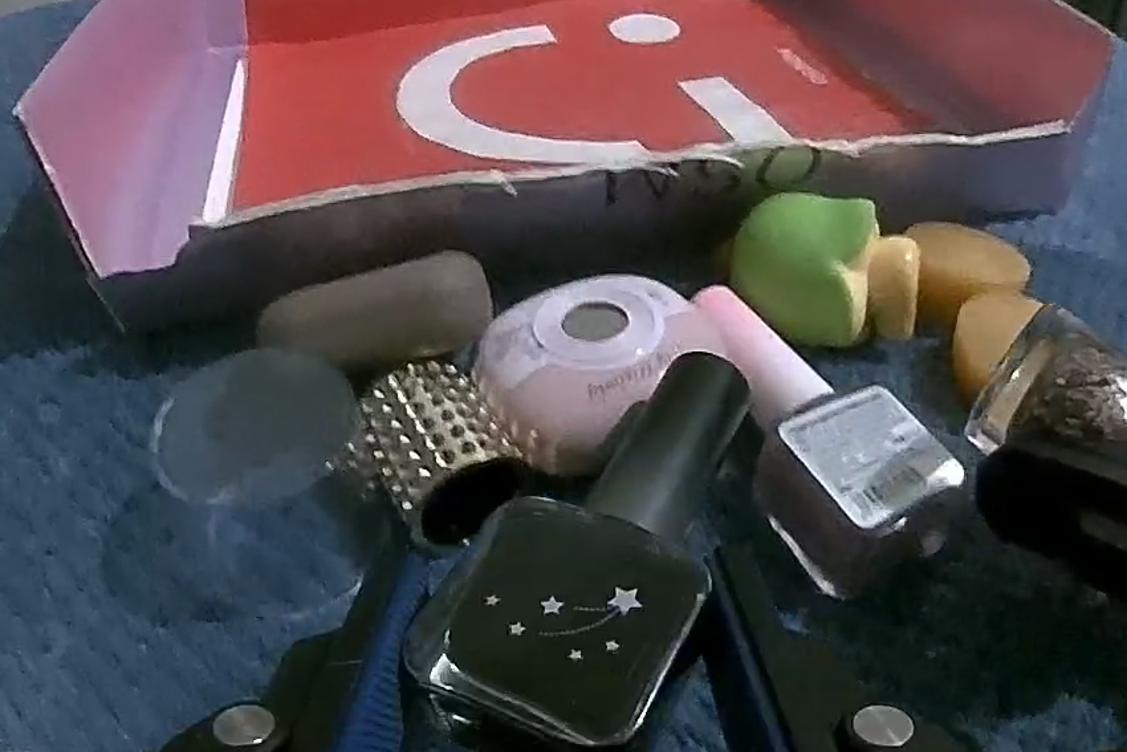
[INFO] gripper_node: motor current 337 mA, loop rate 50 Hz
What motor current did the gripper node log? The gripper node logged a motor current of 337 mA.
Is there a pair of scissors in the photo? No, there isn't
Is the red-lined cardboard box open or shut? Open
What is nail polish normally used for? It is used to colour and decorate fingernails or toenails.
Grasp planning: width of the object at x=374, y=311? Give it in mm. around 19 mm
